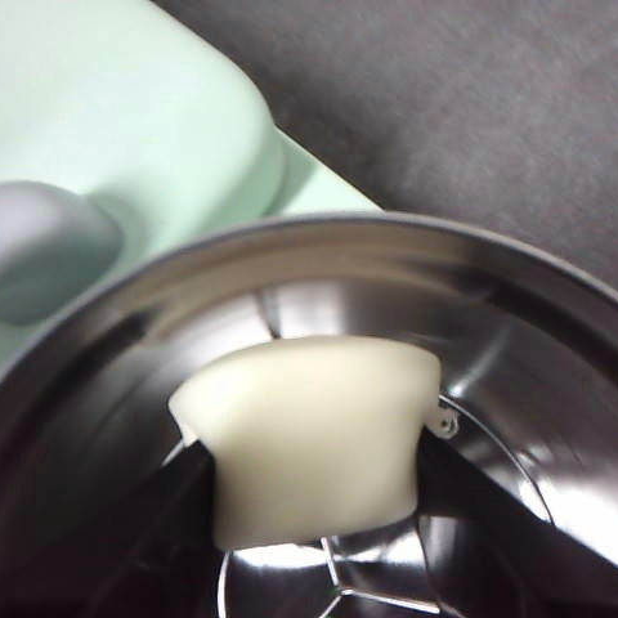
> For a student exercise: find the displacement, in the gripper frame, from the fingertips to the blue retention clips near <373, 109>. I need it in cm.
not found
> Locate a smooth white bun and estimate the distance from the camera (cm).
<310, 439>, 9.8 centimeters
